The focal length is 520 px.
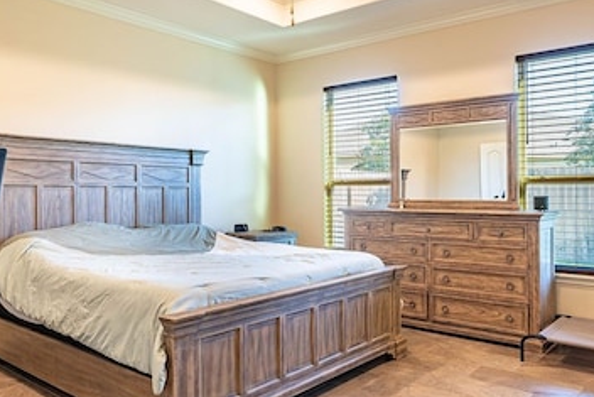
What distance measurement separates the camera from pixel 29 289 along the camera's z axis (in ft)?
10.9

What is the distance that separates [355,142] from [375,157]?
311 millimetres

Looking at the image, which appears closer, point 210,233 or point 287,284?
point 287,284

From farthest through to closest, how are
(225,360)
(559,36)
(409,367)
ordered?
1. (559,36)
2. (409,367)
3. (225,360)

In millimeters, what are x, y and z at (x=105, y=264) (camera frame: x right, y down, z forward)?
(-1222, 418, 3371)

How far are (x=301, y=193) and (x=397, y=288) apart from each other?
2496 millimetres

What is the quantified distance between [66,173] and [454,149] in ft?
11.1

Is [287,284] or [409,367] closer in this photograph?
[287,284]

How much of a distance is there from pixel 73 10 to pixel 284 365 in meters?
3.48

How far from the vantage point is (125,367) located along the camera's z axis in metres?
2.65

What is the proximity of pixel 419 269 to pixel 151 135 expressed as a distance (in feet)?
9.17

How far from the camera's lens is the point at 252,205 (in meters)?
6.06

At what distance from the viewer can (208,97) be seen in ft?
18.2

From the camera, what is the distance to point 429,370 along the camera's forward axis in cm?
358

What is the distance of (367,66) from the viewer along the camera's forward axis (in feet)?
18.2

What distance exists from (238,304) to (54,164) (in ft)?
7.96

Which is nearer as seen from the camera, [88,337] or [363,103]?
[88,337]

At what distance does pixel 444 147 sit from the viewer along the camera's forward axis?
4858 millimetres

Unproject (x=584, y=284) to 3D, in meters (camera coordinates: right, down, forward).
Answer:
(2.36, 0.70, 4.25)

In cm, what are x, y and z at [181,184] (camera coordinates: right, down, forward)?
(-114, -14, 517)

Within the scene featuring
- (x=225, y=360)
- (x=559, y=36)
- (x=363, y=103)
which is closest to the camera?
(x=225, y=360)

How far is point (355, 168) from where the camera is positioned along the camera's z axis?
5.72 metres

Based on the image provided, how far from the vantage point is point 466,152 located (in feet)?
15.5
